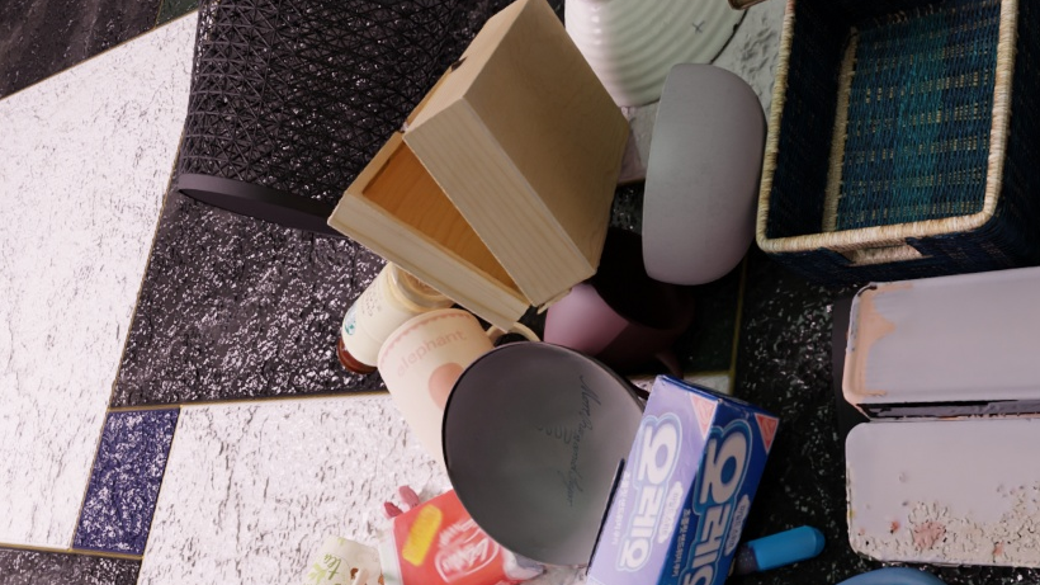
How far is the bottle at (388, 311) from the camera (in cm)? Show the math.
Edge pixels: (421, 282), (348, 370)
True size ≈ 8.7 cm
Size in pixels = √((421 - 348)² + (370 - 282)²) = 114 px
Focal length ≈ 1160 px
Depth = focal length · true size / size in pixels = 1160 · 8.7 / 114 = 88.5 cm
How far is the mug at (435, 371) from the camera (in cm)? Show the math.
Edge pixels: (523, 325), (426, 450)
True size ≈ 11.2 cm
Size in pixels = √((523 - 426)² + (450 - 325)²) = 158 px
Depth = focal length · true size / size in pixels = 1160 · 11.2 / 158 = 82.2 cm
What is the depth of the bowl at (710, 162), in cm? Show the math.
Edge pixels: (715, 66), (690, 286)
True size ≈ 13.6 cm
Size in pixels = √((715 - 690)² + (286 - 66)²) = 221 px
Depth = focal length · true size / size in pixels = 1160 · 13.6 / 221 = 71.4 cm
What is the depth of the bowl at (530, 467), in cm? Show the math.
Edge pixels: (576, 351), (504, 548)
True size ≈ 13.4 cm
Size in pixels = √((576 - 504)² + (548 - 351)²) = 210 px
Depth = focal length · true size / size in pixels = 1160 · 13.4 / 210 = 74.0 cm
